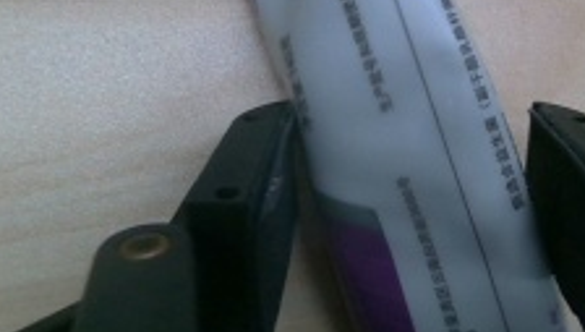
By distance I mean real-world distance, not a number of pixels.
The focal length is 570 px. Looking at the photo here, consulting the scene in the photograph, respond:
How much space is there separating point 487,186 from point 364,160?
18 millimetres

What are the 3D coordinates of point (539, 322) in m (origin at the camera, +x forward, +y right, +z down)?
(0.076, 0.034, 0.022)

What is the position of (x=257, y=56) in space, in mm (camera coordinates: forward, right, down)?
(112, -7, -22)

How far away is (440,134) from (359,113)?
12 mm

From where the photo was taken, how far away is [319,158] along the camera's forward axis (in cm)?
8.6

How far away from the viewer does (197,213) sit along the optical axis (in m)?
0.071

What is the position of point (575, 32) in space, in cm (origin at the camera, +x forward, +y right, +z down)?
(11.9, 6.4, -3.0)

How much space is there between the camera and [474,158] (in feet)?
0.250

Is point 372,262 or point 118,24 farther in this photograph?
point 118,24

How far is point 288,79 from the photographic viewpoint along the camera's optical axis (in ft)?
0.288

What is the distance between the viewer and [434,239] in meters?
0.079

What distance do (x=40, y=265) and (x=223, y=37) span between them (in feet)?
0.173

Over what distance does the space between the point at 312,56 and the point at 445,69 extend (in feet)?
0.064

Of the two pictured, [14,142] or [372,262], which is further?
[14,142]

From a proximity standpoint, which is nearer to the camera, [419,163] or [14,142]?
[419,163]

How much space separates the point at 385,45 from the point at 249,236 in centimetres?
3.2

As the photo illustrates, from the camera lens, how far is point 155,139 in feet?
0.361

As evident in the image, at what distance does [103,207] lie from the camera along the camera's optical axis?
10.9cm

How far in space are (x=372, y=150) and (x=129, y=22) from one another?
57 mm

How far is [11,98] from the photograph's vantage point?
4.23 inches

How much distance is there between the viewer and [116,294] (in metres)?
0.063
